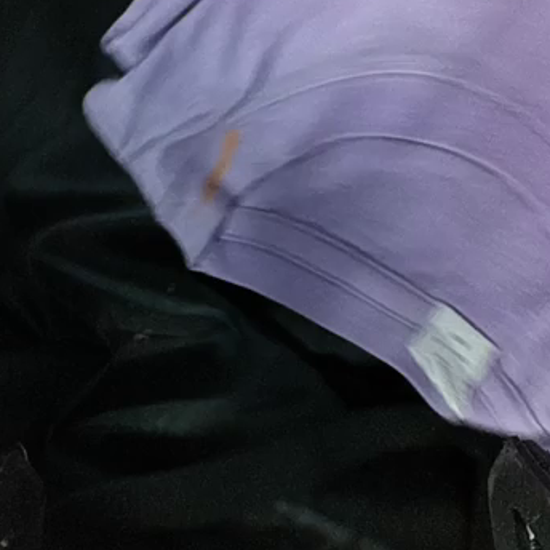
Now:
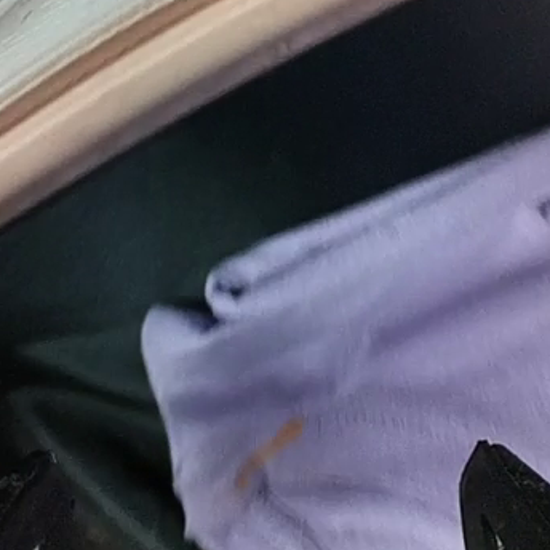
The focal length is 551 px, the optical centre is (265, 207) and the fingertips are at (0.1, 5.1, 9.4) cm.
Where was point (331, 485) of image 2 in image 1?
[284, 165]
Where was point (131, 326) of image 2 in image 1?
[75, 114]
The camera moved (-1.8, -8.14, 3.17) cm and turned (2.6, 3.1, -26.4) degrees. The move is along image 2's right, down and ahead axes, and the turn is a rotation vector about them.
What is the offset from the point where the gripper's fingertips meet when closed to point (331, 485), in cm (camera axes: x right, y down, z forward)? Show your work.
In image 1: (284, 165)
Lens distortion: too large to triangulate
Estimated depth ≈ 14.0 cm
Right of the camera ≈ 1.9 cm
Down from the camera ≈ 7.7 cm
From the fingertips = (right, down, depth) − fingertips = (1.9, 7.7, 14.0) − (0.1, 5.1, 9.4) = (1.8, 2.6, 4.6) cm
Would the fingertips close on that exact spot? no
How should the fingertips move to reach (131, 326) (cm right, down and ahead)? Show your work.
In image 1: (75, 114)
Lens distortion: noticeable, but triangulation still works here
Without the rotation = (75, 114) rotated by (-2.6, -3.1, 26.4) degrees = (101, 55)
Parallax in y = 55 − 326 = -271 px
Pixels from centre = 55 − 207 = -152 px
Depth = (focal length × move down − pixels from centre × move ahead) / parallax = (551 × (-8.14) − (-152) × 3.17) / (-271) = (-4485.14 − (-481.84)) / (-271) = -4003.3 / (-271) = 14.8 cm
Right of the camera = (x − centre x) × depth / focal length = (131 − 265) × 14.8 / 551 = -3.6 cm
Down from the camera = (y − centre y) × depth / focal length = (326 − 207) × 14.8 / 551 = 3.2 cm
From the fingertips = (right, down, depth) − fingertips = (-3.6, 3.2, 14.8) − (0.1, 5.1, 9.4) = (-3.7, -1.9, 5.4) cm
Would the fingertips close on that exact spot? no
